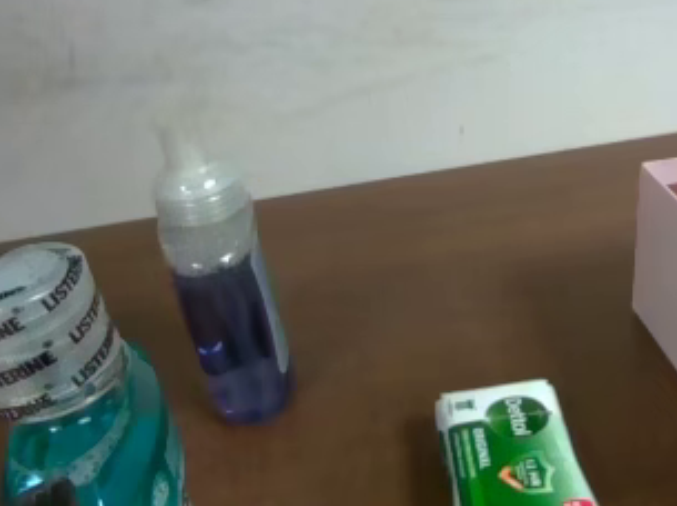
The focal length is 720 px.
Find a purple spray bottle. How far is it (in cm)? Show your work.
Pixel: (223, 291)
Endpoints: (190, 156), (255, 423)
Size in pixels = sqrt((255 - 190)**2 + (423 - 156)**2) = 275 px
True size ~ 13.8 cm
Depth = focal length * true size / size in pixels = 720 * 13.8 / 275 = 36.1 cm
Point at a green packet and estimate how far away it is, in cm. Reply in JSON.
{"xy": [518, 480], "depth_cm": 28.5}
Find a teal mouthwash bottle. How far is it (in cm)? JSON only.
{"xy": [87, 458], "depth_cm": 16.8}
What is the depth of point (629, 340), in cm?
40.2
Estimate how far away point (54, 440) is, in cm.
16.6
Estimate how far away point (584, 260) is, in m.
0.483
